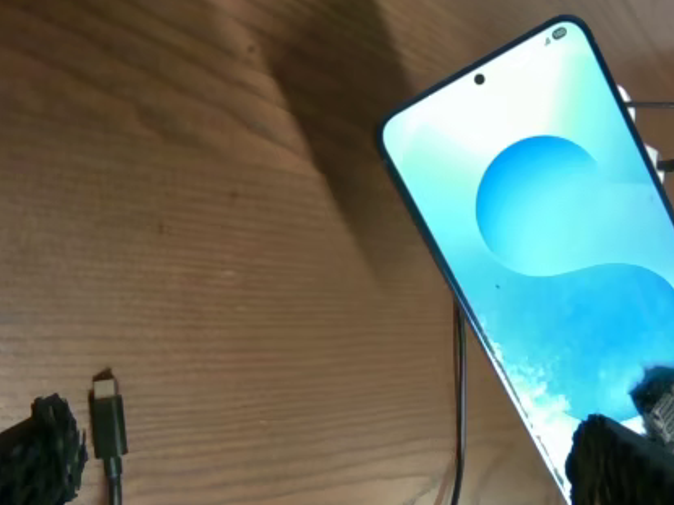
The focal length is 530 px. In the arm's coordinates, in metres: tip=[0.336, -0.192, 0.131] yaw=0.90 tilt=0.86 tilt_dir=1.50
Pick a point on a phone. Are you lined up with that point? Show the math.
Phone: pixel (525, 176)
Spot straight below the gripper: (66, 343)
Error right in the image ≈ 0.090 m
Error up in the image ≈ 0.059 m
Image right, in the arm's axes = (cos(yaw), sin(yaw)) = (cos(0.90), sin(0.90)) = (0.622, 0.783)
Image up, in the arm's axes = (-sin(yaw), cos(yaw)) = (-0.783, 0.622)
Move = error right × image right + error up × image up = 0.090 × (0.622, 0.783) + 0.059 × (-0.783, 0.622) = (0.010, 0.107) m
New position = tip + move = (0.336, -0.192) + (0.010, 0.107) = (0.346, -0.085) m
Length of the move = √(0.010² + 0.107²) = 0.107 m
Lined up (within 0.02 m)? 0.107 ≥ 0.02, so no
